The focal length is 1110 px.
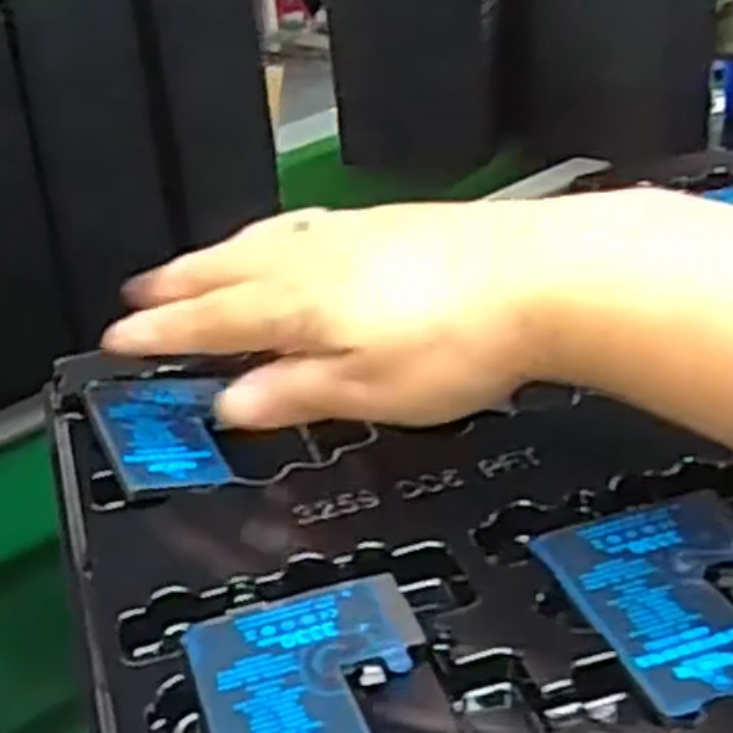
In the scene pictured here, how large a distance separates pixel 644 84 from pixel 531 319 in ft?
3.06

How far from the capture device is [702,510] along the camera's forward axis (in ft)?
1.07

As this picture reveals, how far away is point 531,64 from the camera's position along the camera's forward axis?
1229 millimetres

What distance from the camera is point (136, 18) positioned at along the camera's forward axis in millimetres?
819

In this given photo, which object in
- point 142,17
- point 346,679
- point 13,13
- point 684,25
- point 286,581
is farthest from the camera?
point 684,25

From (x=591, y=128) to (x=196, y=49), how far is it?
501mm

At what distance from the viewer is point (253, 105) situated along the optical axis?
2.996 feet

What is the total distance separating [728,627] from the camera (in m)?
0.28

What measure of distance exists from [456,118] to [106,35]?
50.1 cm

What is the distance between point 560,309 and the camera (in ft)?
0.91

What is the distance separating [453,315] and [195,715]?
0.12m

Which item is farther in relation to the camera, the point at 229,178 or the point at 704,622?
the point at 229,178

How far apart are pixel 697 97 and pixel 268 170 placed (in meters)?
0.50

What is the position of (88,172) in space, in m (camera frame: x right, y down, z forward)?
(-0.205, -0.143, 0.820)

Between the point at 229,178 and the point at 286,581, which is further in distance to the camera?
the point at 229,178

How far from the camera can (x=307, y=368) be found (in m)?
0.32

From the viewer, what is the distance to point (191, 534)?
1.285 feet

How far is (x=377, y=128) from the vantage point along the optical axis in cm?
122.3

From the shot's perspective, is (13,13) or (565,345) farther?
(13,13)

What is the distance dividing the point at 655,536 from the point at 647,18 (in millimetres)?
896

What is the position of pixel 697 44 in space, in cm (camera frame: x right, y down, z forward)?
(32.5, -31.5, 113.2)

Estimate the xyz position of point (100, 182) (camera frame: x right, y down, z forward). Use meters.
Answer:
(-0.199, -0.137, 0.830)

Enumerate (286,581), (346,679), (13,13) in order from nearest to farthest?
(346,679) → (286,581) → (13,13)
